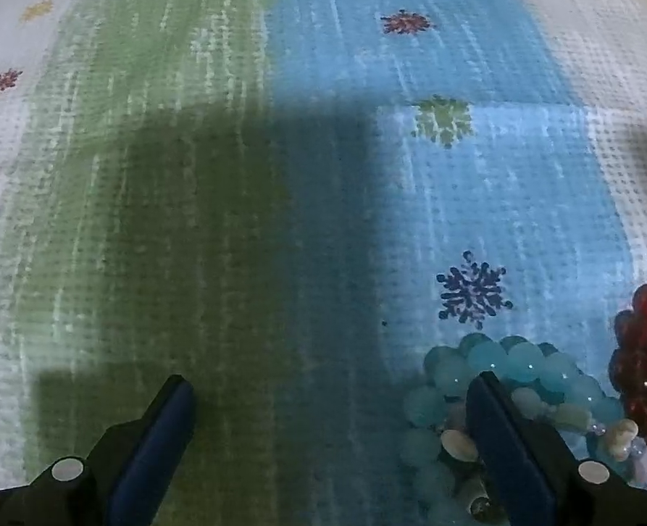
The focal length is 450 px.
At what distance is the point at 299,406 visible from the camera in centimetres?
11.2

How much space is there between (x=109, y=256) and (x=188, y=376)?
4.5 centimetres

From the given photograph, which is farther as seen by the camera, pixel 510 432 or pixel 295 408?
pixel 295 408

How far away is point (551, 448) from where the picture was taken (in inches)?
3.04

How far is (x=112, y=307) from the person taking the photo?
0.12m

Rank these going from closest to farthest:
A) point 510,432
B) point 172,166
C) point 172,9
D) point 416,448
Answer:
1. point 510,432
2. point 416,448
3. point 172,166
4. point 172,9

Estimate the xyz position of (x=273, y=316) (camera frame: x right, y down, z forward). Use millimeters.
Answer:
(-14, 15, 121)

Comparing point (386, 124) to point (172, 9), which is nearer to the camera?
point (386, 124)

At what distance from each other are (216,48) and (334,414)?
14.0 centimetres

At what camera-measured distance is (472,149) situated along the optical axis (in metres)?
0.14

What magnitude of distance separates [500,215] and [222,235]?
8.5cm

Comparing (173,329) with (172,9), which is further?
(172,9)

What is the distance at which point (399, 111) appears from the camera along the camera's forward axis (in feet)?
0.47

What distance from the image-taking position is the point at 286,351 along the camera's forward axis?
117 millimetres

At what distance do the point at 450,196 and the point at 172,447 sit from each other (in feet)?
0.34

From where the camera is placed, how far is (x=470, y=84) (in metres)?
0.15

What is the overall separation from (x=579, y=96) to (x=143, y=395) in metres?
0.18

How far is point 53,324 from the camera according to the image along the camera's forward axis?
0.12m

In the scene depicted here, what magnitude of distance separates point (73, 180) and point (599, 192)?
182 millimetres

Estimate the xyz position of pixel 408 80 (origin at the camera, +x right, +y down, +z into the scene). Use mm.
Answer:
(30, -66, 149)

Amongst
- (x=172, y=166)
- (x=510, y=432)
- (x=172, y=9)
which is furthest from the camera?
(x=172, y=9)

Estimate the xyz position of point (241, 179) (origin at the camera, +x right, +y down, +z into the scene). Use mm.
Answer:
(-26, -26, 136)

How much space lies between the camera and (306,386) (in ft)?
0.37
